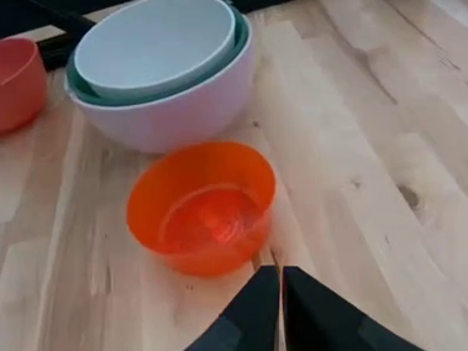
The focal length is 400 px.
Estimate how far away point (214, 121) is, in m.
0.359
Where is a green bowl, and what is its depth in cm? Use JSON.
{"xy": [80, 87], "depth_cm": 36.1}
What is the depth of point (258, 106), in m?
0.441
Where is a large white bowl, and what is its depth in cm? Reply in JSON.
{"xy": [157, 42], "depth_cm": 41.3}
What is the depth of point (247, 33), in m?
0.363
